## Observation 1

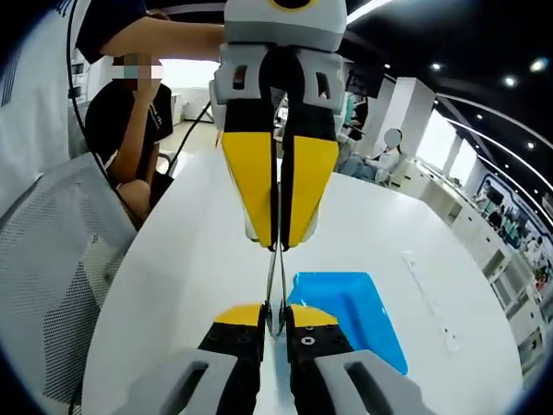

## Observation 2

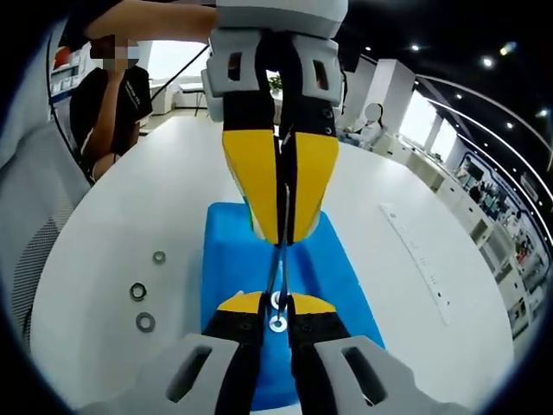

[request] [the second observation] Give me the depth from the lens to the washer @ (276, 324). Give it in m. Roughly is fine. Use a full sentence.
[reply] The washer @ (276, 324) sits 0.14 m from the camera.
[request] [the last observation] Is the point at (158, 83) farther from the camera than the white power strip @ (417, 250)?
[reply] yes
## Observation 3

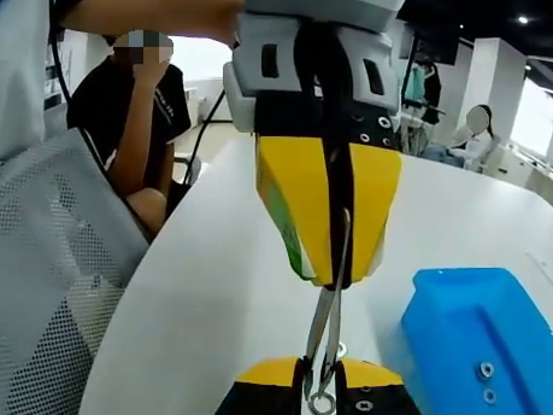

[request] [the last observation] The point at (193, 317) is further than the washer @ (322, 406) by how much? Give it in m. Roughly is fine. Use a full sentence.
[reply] How much farther the point at (193, 317) is than the washer @ (322, 406) from the camera: 0.06 m.
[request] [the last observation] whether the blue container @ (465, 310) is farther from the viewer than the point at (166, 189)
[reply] no
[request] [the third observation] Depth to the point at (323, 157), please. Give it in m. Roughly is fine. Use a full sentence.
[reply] Looking through the camera, the point at (323, 157) is about 0.08 m away.
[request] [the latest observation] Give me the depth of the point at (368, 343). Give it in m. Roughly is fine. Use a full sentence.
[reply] The depth at the point at (368, 343) is 0.17 m.
